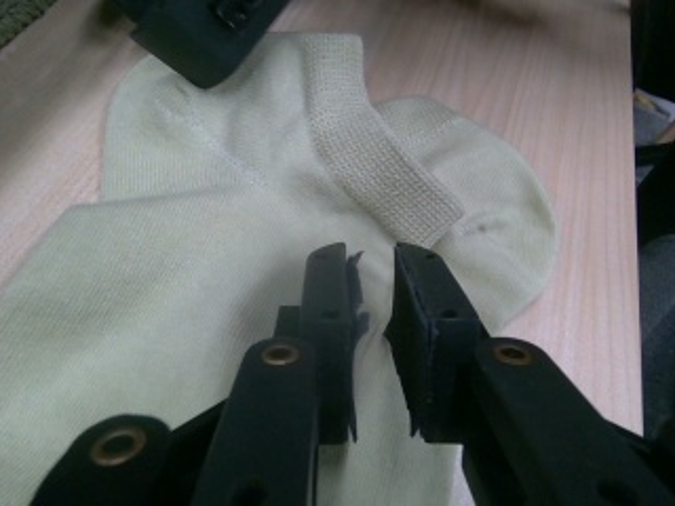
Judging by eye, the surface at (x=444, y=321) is 6.9 cm from the camera.
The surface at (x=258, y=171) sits 12.7 cm from the camera.
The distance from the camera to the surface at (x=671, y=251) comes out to 22.1 cm.
